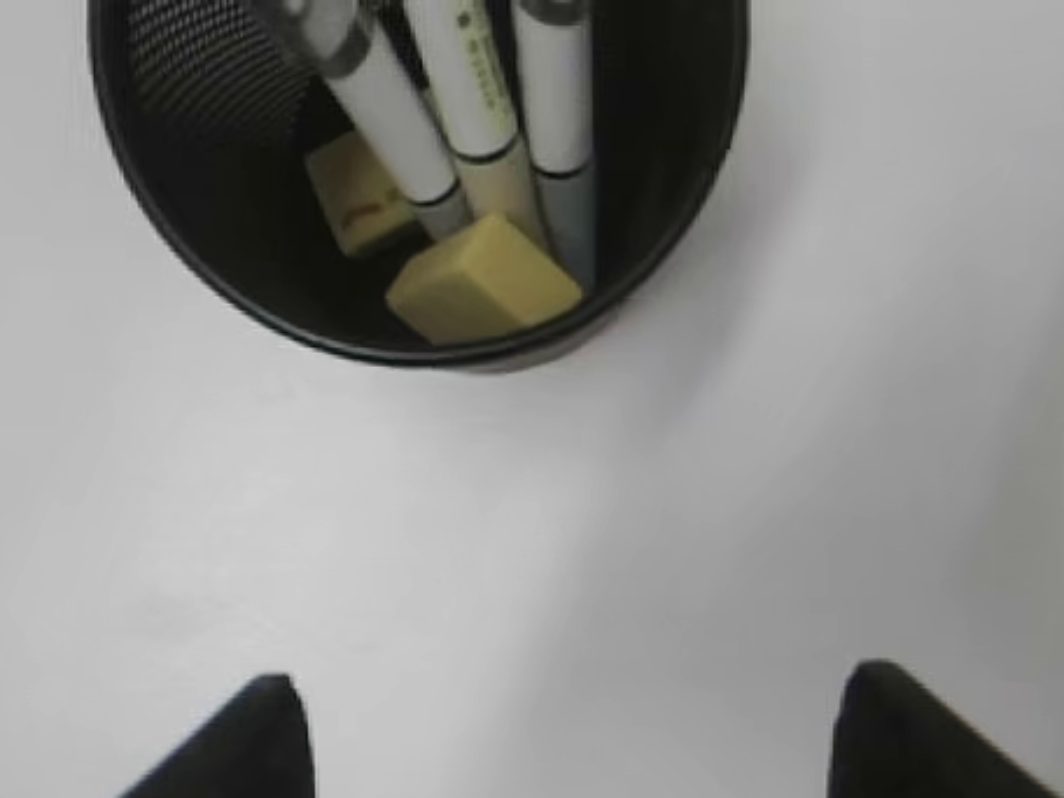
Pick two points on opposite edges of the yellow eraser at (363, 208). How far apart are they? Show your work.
True size ≈ 2.2 cm
Endpoints: (325, 144), (385, 244)
Apparent size = √((385 − 325)² + (244 − 144)²) = 117 px
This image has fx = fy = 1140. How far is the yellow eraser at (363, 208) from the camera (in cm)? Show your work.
Depth = focal length × true size ÷ apparent size = 1140 × 2.2 ÷ 117 = 21.4 cm
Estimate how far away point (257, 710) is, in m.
0.107
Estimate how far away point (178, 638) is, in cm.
25.1
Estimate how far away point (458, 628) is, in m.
0.251
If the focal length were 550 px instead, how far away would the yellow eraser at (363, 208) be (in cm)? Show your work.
Depth = focal length × true size ÷ apparent size = 550 × 2.2 ÷ 117 = 10.3 cm
